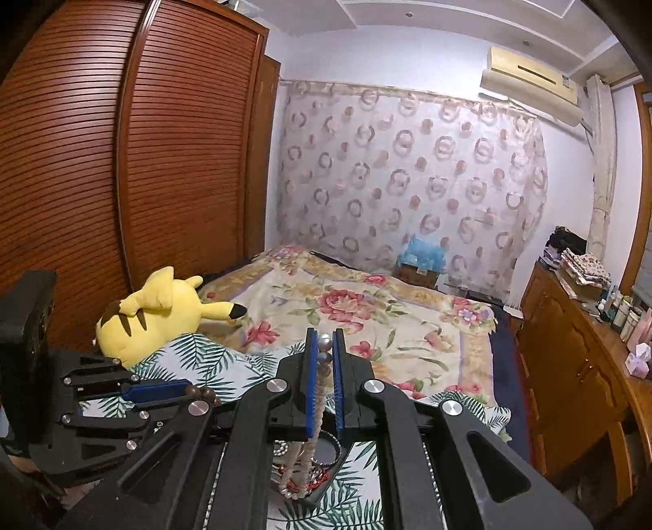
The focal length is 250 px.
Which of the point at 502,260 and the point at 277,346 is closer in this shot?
the point at 277,346

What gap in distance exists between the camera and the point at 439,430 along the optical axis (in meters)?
0.061

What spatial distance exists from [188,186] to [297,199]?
136.6 centimetres

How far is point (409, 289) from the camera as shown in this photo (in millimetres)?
1340

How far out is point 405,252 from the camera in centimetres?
198.8

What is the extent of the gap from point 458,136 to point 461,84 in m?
0.480

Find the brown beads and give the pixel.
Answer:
(202, 394)

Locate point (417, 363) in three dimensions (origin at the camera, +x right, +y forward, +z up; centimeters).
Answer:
(34.4, 85.1, -32.8)

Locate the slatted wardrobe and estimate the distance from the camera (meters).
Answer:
[122,163], 0.610 meters

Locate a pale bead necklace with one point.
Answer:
(315, 424)

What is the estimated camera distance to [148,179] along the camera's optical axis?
0.746 metres

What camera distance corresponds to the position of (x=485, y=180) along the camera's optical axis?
1.523 metres

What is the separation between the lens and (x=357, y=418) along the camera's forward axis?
0.070 metres

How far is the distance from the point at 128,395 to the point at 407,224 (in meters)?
2.046

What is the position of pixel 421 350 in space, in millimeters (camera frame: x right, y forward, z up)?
(387, 921, -299)

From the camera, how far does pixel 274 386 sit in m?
0.078

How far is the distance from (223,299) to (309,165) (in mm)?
1547

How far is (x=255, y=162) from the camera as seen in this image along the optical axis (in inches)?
51.68

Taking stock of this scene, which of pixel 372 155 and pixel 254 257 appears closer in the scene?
pixel 254 257

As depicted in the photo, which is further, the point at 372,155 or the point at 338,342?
the point at 372,155
